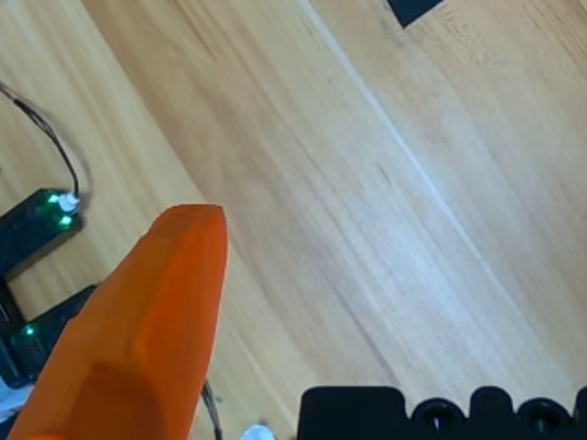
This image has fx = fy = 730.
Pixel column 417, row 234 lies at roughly 30.9 cm from the camera.
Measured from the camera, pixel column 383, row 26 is 31.2 cm away.
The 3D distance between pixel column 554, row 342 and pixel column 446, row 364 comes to 4.6 cm.
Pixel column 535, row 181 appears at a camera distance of 29.1 cm.
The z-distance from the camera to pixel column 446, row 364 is 30.6 cm.
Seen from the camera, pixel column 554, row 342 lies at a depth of 29.0 cm.
